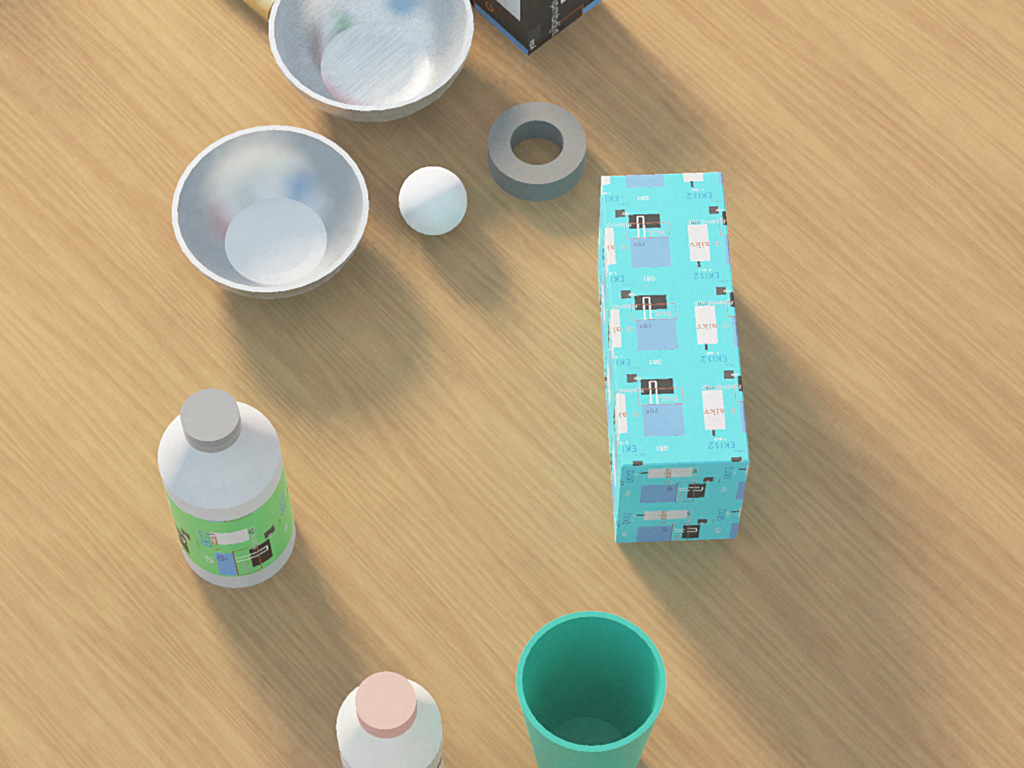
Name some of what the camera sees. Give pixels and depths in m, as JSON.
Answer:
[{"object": "cup", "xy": [590, 691], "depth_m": 1.323}, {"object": "ball", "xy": [433, 201], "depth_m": 1.464}]

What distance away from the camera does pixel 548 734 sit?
1227mm

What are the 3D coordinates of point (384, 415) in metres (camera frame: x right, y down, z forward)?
(-0.072, 0.018, 1.439)

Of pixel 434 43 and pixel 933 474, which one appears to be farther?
pixel 434 43

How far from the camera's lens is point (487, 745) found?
134.5cm

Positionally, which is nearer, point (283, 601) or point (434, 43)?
point (283, 601)

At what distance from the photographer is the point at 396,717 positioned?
1.233m

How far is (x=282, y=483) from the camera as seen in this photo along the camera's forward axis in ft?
4.374

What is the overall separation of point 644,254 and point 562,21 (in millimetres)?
240

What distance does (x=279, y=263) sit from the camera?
4.864 ft

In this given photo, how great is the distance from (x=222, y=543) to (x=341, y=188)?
254mm

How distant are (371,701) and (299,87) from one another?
1.377 feet

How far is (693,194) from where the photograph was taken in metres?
1.394

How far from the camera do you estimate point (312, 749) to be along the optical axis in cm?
134.4

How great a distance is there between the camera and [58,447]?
1430 millimetres

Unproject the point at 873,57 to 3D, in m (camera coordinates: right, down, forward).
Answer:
(0.222, -0.200, 1.555)

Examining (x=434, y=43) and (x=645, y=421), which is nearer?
(x=645, y=421)

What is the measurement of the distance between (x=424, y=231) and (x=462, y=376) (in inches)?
3.60
